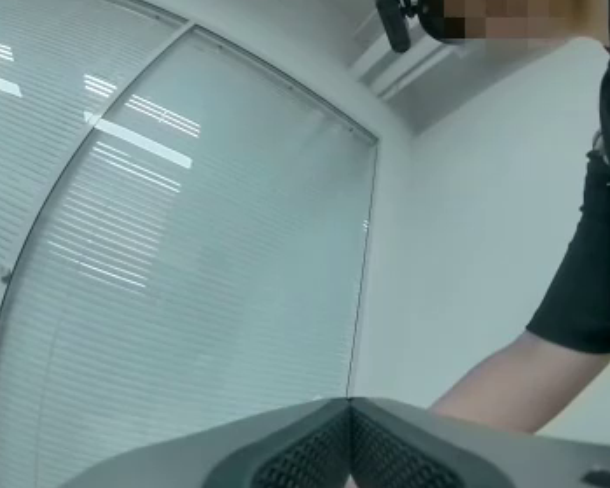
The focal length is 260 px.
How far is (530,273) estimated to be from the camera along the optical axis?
2.312 ft

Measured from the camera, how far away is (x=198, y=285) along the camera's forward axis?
76.3 cm

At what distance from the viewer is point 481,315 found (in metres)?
0.806

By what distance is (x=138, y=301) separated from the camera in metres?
0.673

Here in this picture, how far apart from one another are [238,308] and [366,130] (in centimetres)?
111.1

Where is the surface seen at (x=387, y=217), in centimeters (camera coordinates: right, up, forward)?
(39.0, 13.0, 121.6)

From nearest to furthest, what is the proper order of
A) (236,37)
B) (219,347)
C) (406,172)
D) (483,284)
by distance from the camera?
(219,347) < (483,284) < (236,37) < (406,172)

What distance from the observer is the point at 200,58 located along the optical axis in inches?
39.41

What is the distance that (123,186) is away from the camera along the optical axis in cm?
73.6

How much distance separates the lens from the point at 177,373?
65.9 cm

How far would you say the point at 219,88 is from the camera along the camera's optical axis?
100.8cm

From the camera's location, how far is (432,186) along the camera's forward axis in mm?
1286

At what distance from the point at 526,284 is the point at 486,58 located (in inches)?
59.10

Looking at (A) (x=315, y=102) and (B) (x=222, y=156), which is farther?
(A) (x=315, y=102)

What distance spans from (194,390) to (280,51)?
1.504 m

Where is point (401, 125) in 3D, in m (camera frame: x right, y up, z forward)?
(0.599, 0.779, 1.558)

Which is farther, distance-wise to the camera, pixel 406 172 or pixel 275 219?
pixel 406 172

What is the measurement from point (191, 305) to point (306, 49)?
1.430 metres

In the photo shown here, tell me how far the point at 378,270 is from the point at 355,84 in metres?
1.125

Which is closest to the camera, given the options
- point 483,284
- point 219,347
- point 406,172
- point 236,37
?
point 219,347

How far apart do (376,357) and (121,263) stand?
0.929 metres

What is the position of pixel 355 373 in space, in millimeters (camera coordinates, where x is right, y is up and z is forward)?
(179, -476, 885)

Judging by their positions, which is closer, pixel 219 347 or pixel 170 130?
pixel 219 347
